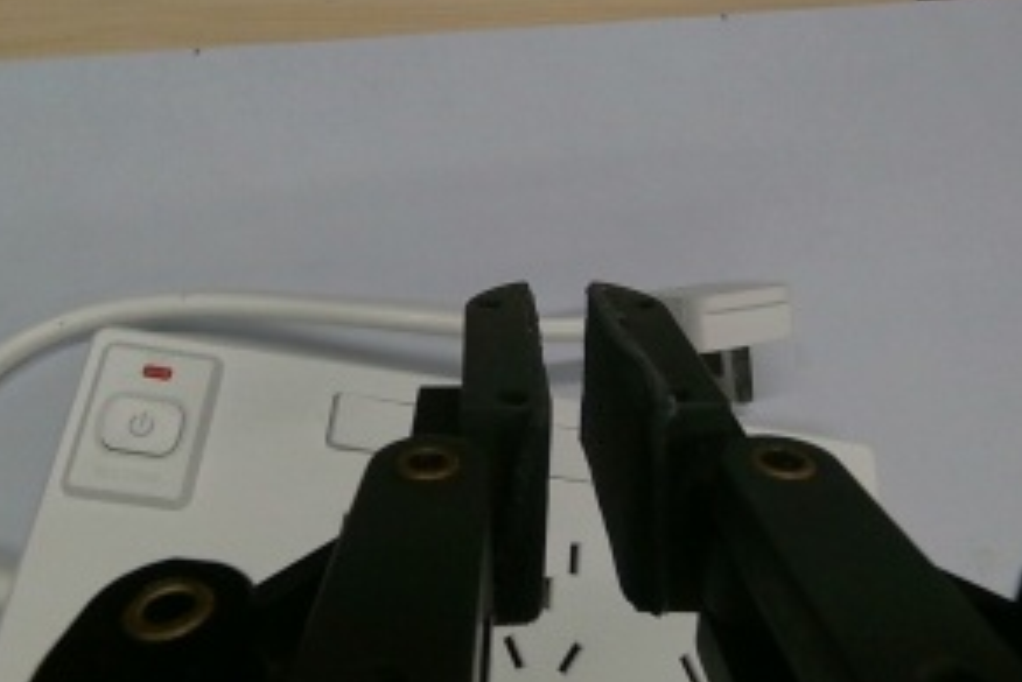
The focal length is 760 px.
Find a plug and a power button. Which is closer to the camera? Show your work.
Plug: pixel (733, 316), depth ~ 21.1 cm
Power button: pixel (138, 421), depth ~ 18.0 cm
Compare the depths: 18.0 < 21.1
Closer to the camera: power button
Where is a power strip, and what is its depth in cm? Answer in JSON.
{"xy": [222, 438], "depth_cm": 18.4}
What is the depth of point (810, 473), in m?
0.072
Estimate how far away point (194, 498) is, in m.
0.178
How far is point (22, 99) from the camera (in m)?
0.234
